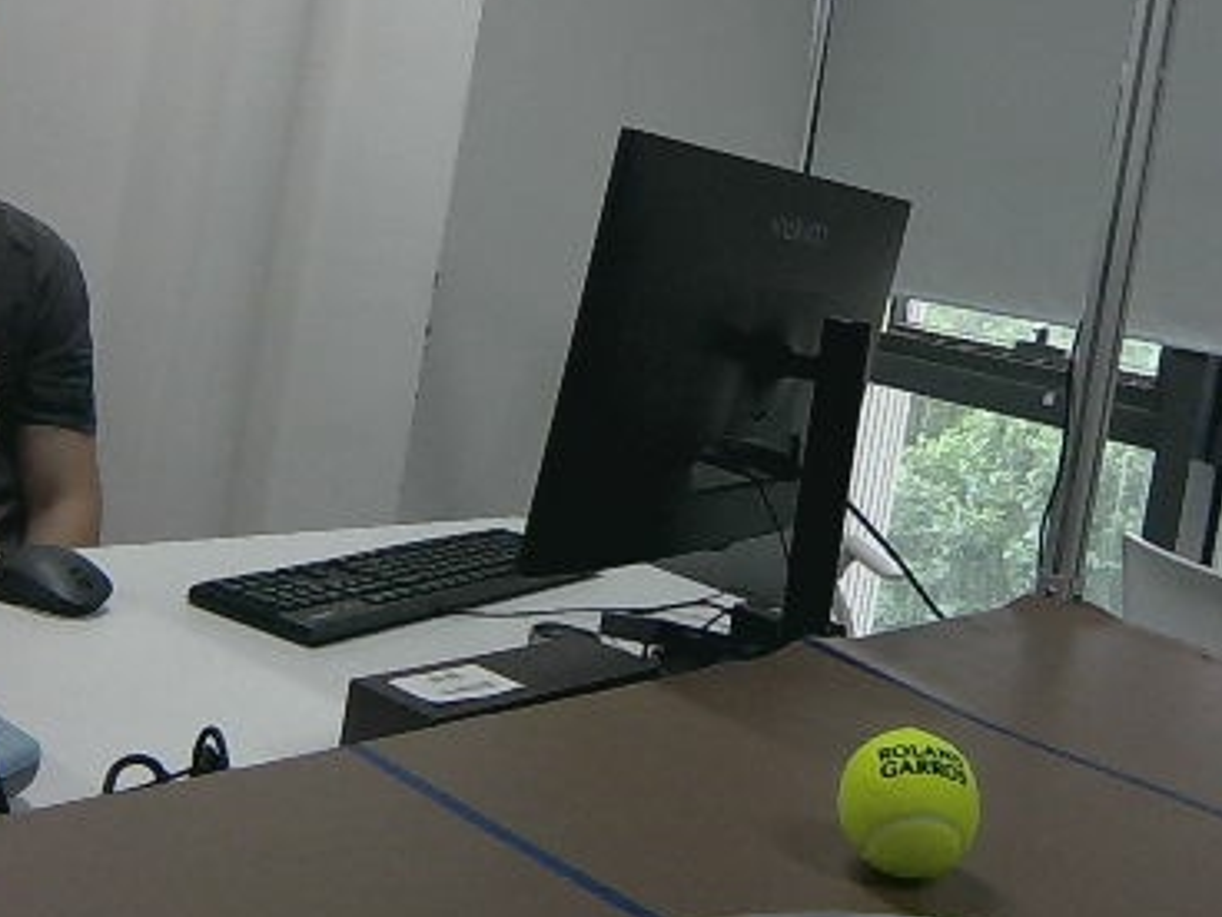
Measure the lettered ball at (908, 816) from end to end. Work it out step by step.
Actual size ≈ 6.7 cm
Edges: (908, 729), (908, 878)
Apparent size = 878 - 729 = 149 px
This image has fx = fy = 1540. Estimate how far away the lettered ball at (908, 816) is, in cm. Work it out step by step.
Depth = focal length * actual size / apparent size = 1540 * 6.7 / 149 = 69.2 cm
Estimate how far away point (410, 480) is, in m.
2.470
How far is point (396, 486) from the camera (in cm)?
245.6
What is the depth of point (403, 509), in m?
2.466
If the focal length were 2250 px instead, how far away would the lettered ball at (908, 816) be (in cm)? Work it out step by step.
Depth = focal length * actual size / apparent size = 2250 * 6.7 / 149 = 101.2 cm
